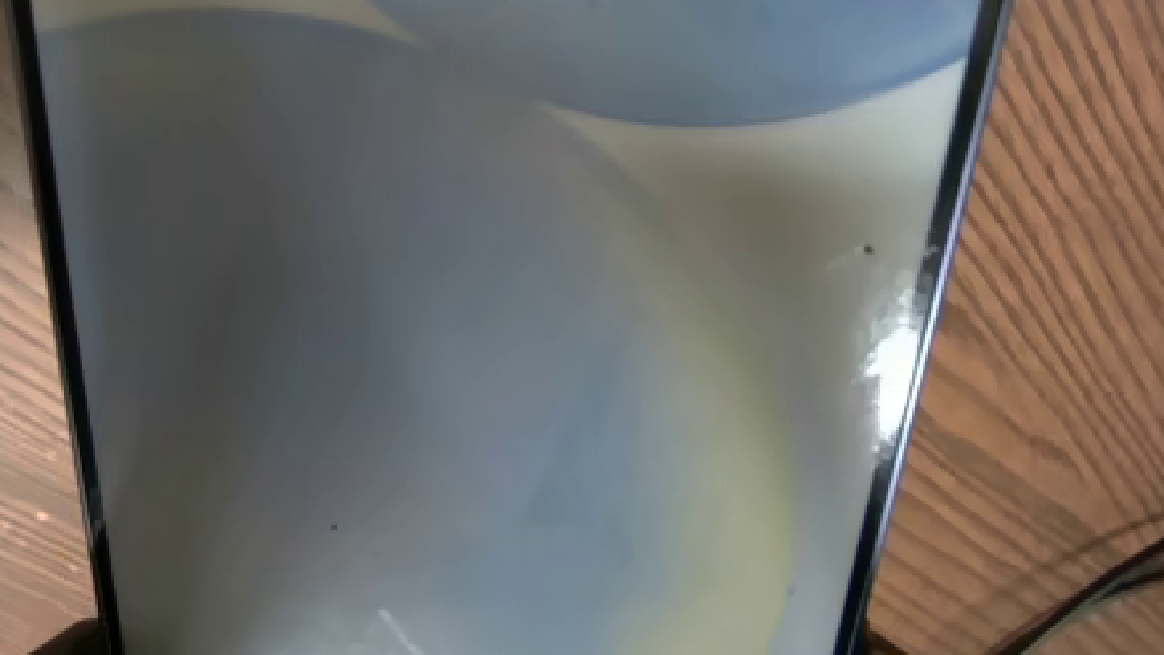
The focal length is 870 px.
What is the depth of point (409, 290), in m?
0.070
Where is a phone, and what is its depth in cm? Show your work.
Location: (489, 340)
Edges: (67, 363), (926, 363)
Span in pixels = 926 - 67 = 859 px
True span: about 7.3 cm
Distance from the camera = focal length * true span / span in pixels = 870 * 7.3 / 859 = 7.4 cm
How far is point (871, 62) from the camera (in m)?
0.063
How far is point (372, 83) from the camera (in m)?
0.064
